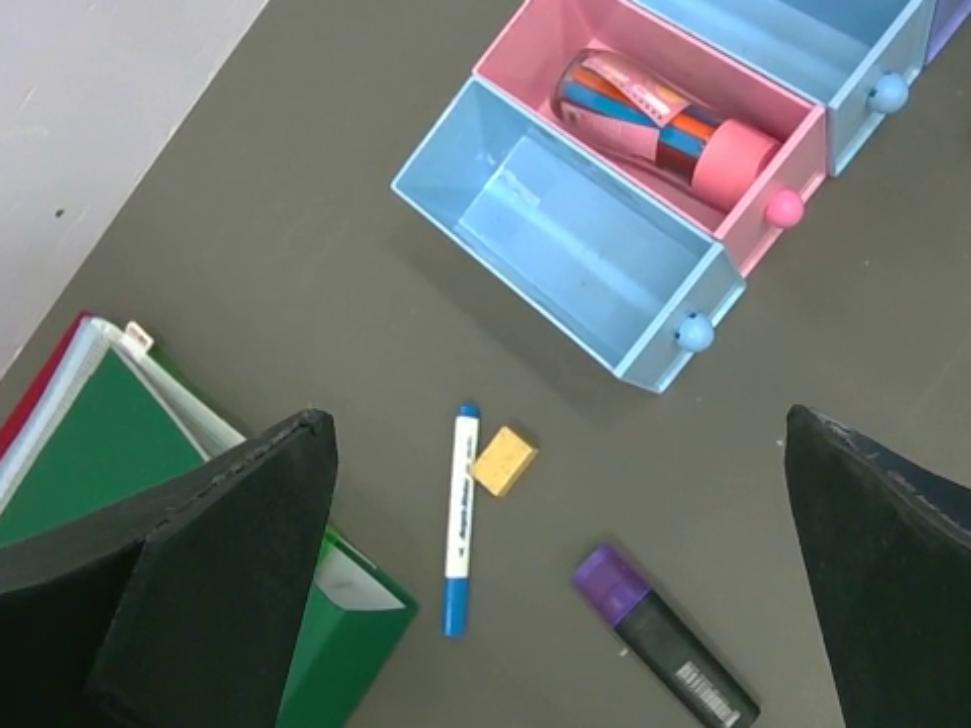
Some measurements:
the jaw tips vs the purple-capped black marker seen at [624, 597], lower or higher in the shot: higher
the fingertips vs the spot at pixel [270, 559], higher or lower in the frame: higher
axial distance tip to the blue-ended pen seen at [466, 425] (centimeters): 15.9
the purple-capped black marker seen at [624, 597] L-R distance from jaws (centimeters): right: 3.4
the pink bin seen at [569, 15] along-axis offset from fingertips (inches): 13.3
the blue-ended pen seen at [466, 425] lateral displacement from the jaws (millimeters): left: 49
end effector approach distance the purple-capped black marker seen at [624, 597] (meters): 0.064
